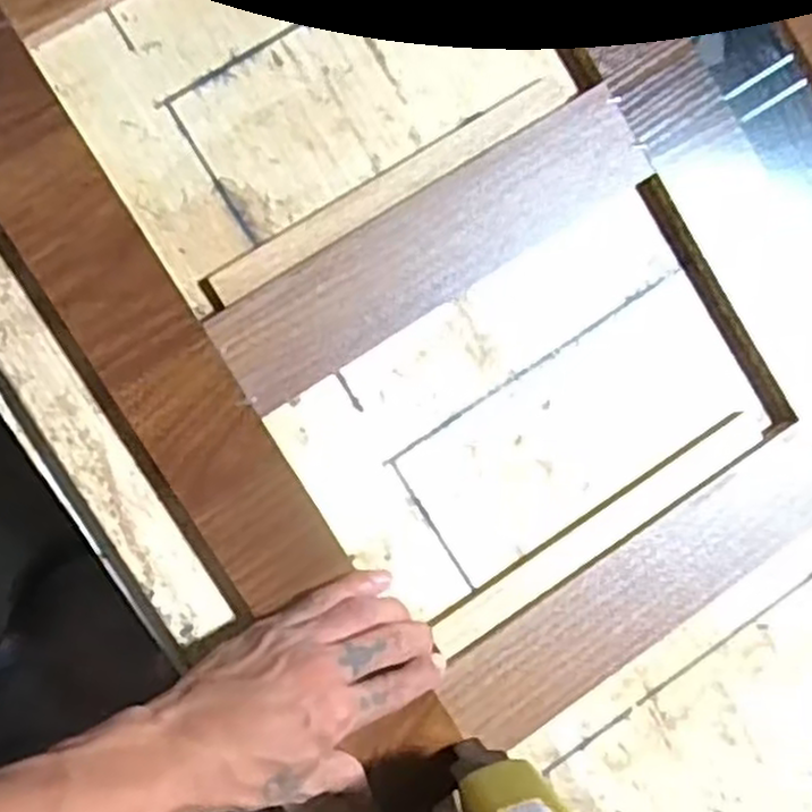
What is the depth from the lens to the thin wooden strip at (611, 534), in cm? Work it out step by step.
Edges: (439, 645), (767, 415)
Real span across the line of sight ≈ 23.2 cm
Span in the image = √((767 − 439)² + (645 − 415)²) = 401 px
Focal length ≈ 850 px
Distance from the camera = focal length × real span / span in the image = 850 × 23.2 / 401 = 49.2 cm
